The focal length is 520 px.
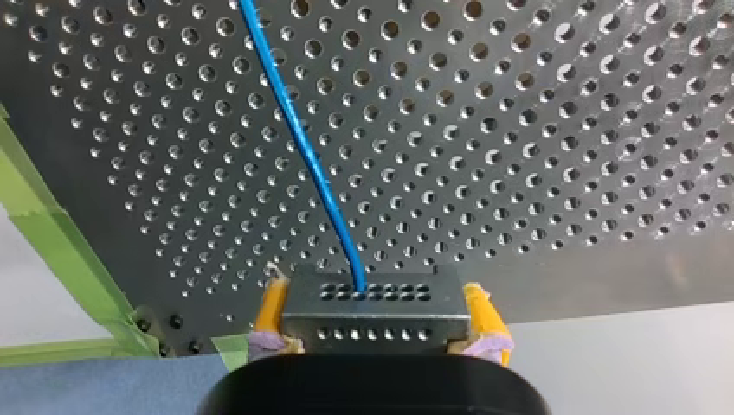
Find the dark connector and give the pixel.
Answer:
(373, 319)

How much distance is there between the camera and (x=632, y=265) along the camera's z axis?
1.079ft

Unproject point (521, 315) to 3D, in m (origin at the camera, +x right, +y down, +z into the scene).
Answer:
(0.107, 0.066, 0.365)

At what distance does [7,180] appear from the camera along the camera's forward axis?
0.336 m

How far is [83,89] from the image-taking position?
291 mm

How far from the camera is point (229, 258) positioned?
35.8cm

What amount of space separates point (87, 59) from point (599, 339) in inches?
14.59

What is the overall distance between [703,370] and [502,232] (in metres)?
0.200

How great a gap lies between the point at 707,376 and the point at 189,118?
402 mm

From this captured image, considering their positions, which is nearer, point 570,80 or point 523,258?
point 570,80

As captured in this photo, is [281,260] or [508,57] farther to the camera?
[281,260]

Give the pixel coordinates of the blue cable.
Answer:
(303, 147)

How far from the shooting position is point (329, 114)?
0.286 m

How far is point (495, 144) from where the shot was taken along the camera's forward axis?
287 millimetres

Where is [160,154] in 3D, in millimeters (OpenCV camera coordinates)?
(-125, -40, 312)

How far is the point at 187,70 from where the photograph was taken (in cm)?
27.8

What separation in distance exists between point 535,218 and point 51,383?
0.530 m

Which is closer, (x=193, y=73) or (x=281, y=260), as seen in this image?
(x=193, y=73)

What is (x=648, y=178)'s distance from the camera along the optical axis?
0.291 metres
